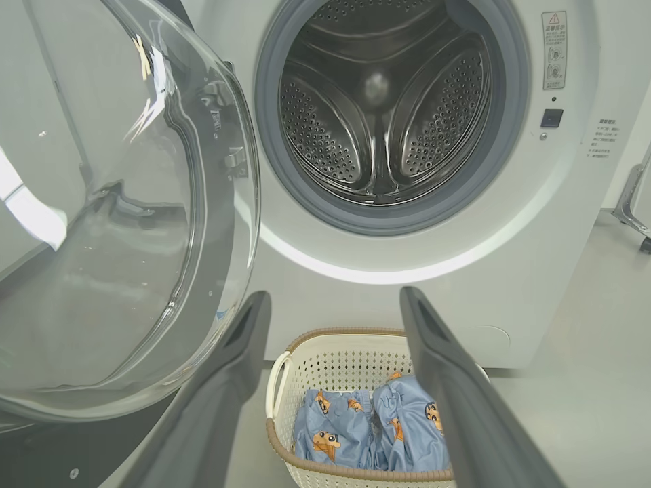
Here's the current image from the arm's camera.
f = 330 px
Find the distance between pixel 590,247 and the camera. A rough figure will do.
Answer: 102 centimetres
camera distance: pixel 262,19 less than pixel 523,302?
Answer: Yes
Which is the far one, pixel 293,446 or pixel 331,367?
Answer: Pixel 331,367
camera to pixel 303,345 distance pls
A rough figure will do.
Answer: 53 centimetres
